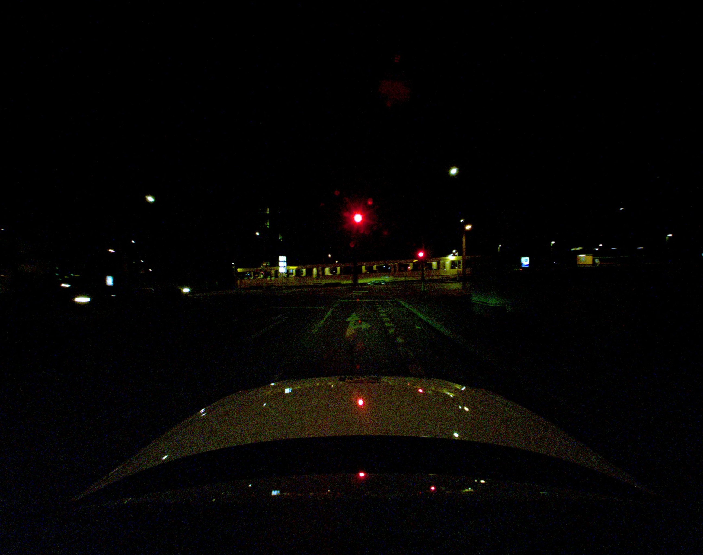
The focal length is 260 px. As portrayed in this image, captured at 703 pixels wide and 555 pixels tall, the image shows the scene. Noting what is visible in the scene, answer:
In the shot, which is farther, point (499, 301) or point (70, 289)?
point (70, 289)

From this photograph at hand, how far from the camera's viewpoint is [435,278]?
3697 cm

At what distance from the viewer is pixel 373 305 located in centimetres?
1308

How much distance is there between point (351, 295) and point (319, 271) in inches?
774

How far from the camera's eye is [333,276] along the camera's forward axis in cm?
3867

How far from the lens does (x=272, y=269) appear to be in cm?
3989

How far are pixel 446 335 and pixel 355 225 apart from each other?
49.2 feet

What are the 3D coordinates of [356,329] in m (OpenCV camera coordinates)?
(-0.01, 1.45, 7.20)

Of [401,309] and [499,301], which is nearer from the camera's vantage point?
[499,301]

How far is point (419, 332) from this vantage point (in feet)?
22.5

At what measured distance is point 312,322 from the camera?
8521mm

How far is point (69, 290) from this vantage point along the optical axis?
11.4 metres

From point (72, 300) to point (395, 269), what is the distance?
103ft

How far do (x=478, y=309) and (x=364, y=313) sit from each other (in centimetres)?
399

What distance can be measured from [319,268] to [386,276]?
32.5 ft

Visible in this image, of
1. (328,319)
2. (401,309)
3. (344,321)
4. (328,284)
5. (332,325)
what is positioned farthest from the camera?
(328,284)

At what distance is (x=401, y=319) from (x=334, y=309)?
3795 mm

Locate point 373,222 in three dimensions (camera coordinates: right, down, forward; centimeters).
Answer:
(133, -407, 2040)

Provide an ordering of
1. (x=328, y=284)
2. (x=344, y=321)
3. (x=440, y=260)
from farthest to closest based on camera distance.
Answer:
(x=328, y=284) → (x=440, y=260) → (x=344, y=321)

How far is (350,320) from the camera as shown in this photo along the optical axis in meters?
8.67

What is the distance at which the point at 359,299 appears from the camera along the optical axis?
53.4ft

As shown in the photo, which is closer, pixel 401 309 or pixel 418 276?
pixel 401 309

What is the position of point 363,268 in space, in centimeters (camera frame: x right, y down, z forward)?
(104, -102, 3803)
